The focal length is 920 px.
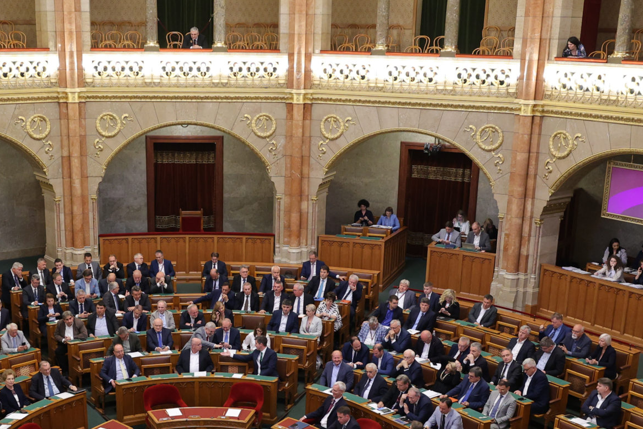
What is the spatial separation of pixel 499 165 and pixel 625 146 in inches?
108

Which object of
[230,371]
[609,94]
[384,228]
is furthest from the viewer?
[384,228]

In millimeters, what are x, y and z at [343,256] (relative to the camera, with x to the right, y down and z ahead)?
(502, 1014, 22172)

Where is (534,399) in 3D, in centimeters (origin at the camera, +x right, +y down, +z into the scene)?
(322, 283, 1414)

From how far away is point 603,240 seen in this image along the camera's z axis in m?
22.6

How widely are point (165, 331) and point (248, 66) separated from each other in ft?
25.8

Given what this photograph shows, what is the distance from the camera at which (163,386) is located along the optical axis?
47.6 ft

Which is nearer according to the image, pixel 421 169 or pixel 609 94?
pixel 609 94

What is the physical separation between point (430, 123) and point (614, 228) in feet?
17.4

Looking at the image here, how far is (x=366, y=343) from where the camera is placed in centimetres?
1597

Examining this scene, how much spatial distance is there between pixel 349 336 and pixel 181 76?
24.2ft

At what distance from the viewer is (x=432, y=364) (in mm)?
15294

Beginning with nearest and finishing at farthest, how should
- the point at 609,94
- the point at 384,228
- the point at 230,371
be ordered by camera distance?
the point at 230,371
the point at 609,94
the point at 384,228

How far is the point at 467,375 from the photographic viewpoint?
14193mm

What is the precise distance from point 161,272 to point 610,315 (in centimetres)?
929

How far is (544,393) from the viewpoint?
46.4 feet

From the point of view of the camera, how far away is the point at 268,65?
21.6 meters

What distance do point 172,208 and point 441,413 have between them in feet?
46.0

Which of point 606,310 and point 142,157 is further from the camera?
point 142,157

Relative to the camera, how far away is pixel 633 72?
18365mm

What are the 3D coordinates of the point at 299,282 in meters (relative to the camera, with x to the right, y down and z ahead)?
(-0.46, 1.36, 18.36)

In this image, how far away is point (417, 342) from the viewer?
52.5 ft

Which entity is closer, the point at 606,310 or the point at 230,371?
the point at 230,371
